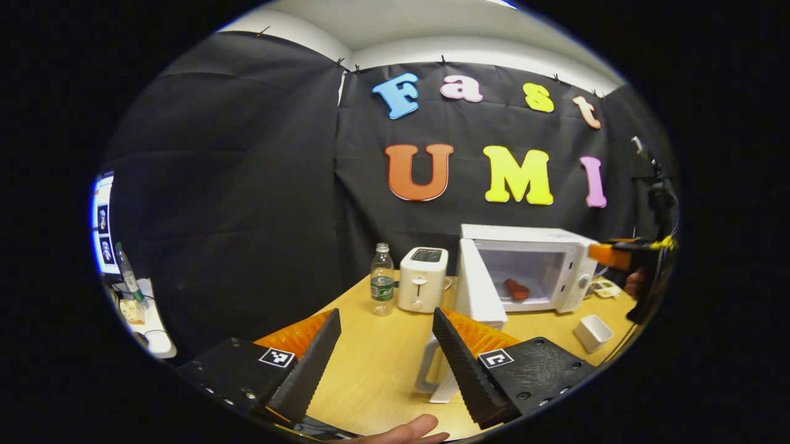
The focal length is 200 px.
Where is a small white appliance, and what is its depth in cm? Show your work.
Location: (423, 264)
Edges: (399, 277), (444, 282)
Apparent size = sqrt((444 - 399)^2 + (282 - 277)^2) = 45 px
Physical size: about 11.6 cm
Depth = focal length * physical size / apparent size = 200 * 11.6 / 45 = 51.6 cm
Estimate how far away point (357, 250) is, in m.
0.977
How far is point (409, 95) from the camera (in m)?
0.817
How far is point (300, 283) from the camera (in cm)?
80.1
